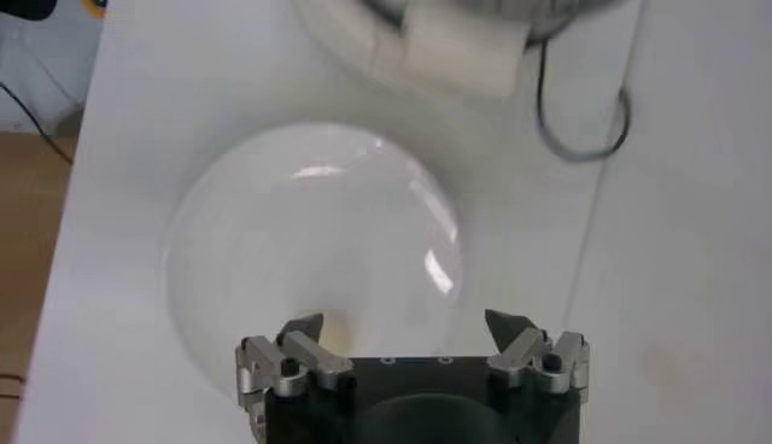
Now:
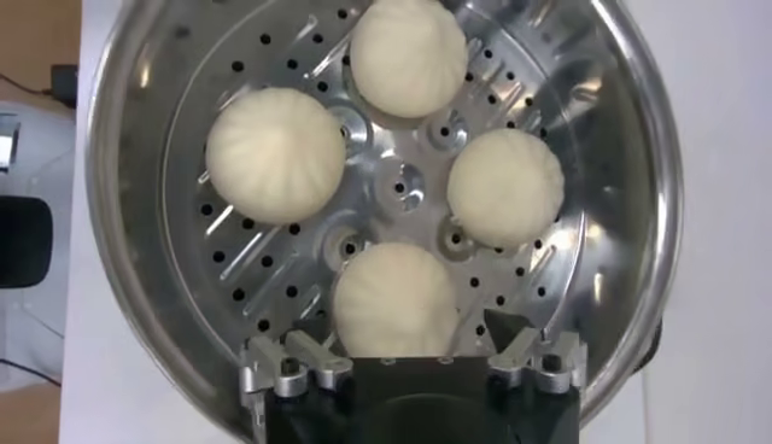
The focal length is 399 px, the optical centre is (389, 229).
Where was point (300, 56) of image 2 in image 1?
out of view
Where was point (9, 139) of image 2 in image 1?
out of view
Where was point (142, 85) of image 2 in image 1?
out of view
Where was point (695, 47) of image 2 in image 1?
out of view
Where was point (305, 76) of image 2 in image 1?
out of view
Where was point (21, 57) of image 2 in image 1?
out of view
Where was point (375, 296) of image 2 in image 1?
out of view
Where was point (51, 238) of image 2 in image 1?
out of view
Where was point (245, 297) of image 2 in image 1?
out of view
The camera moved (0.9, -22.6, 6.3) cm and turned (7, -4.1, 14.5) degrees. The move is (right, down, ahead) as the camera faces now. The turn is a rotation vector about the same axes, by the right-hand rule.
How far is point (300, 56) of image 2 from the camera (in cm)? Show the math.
In image 1: out of view, so can't triangulate
Depth by eye ~ 25.3 cm
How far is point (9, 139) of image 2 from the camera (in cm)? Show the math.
In image 1: out of view, so can't triangulate
Depth by eye ~ 76.2 cm
